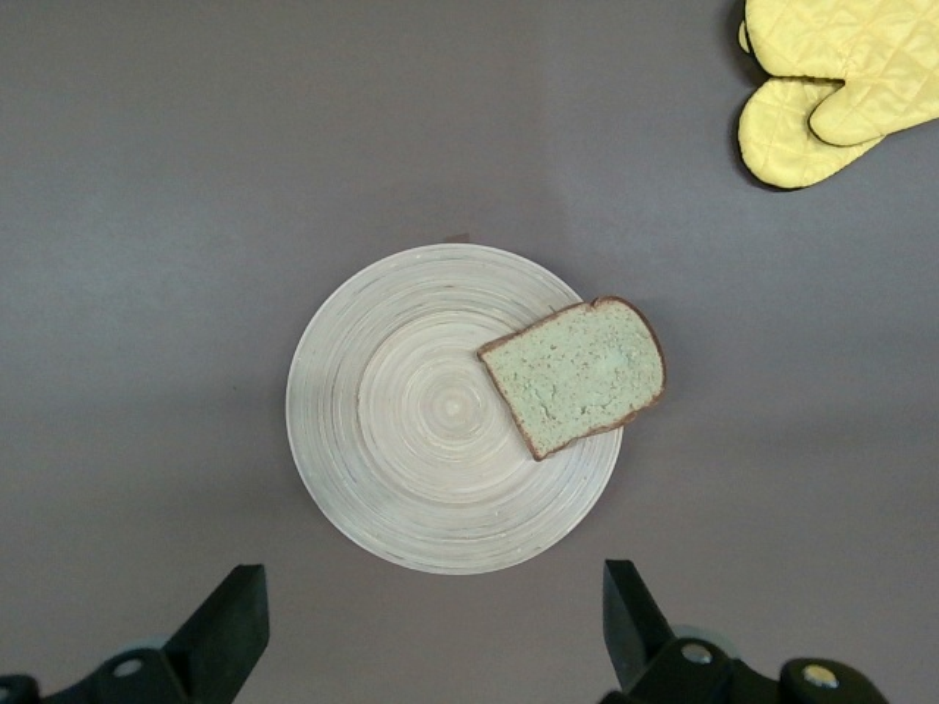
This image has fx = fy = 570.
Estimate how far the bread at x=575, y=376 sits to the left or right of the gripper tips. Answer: From here, 9.7 centimetres right.
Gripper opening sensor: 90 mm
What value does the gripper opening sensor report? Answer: The gripper opening sensor reports 90 mm.
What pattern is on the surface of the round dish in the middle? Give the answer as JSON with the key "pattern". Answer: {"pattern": "concentric rings"}
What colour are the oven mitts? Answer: Yellow
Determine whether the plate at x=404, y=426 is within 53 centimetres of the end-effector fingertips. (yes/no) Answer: Yes
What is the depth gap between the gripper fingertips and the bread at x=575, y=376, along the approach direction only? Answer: That'd be 32.7 centimetres.
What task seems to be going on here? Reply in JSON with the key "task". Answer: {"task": "placing or picking up a slice of food at a round dish"}
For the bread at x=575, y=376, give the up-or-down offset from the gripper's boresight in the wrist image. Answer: Shift 1.8 centimetres up to line up.
